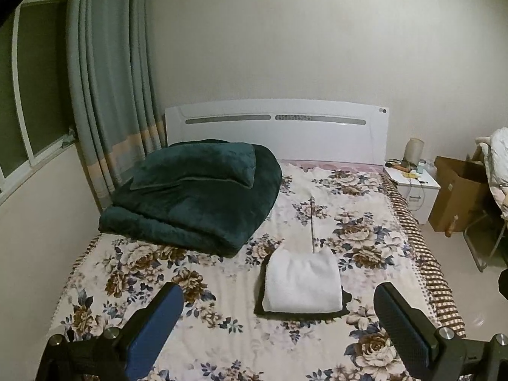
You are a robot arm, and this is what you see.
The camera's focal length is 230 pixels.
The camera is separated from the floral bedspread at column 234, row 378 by 52 centimeters.
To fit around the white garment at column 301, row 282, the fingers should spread 23 centimeters.
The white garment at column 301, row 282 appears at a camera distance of 69 centimeters.
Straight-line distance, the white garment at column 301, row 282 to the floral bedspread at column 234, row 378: 36 centimeters.
